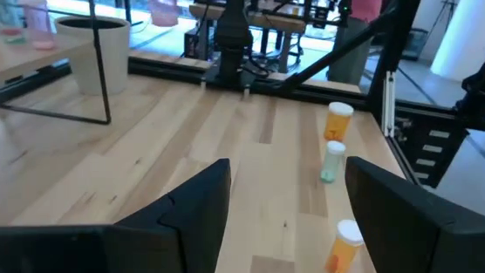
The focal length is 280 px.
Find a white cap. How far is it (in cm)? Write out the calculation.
Pixel: (347, 227)
Opposite edges: (350, 220), (350, 244)
Span in the image = 244 - 220 = 24 px
Actual span ~ 2.4 cm
Depth = focal length * actual span / span in the image = 280 * 2.4 / 24 = 28.0 cm
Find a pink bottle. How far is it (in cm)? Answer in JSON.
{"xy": [33, 2], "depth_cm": 33.6}
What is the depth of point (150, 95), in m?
0.620
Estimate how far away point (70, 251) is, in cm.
3.7
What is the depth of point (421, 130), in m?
0.690
